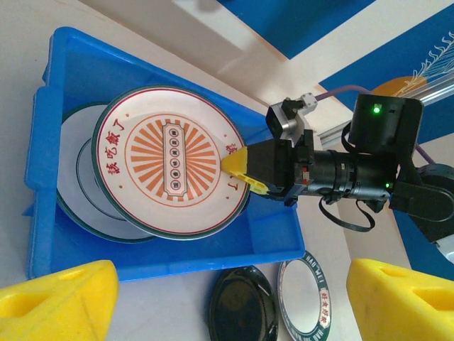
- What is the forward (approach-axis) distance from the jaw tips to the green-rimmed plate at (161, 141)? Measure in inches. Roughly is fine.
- Around 9 in.
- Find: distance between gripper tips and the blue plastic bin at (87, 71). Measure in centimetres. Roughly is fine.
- Around 30 cm.
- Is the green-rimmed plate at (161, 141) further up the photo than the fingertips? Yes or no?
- Yes.
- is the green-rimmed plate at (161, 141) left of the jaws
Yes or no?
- Yes.
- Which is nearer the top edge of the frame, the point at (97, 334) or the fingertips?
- The fingertips.
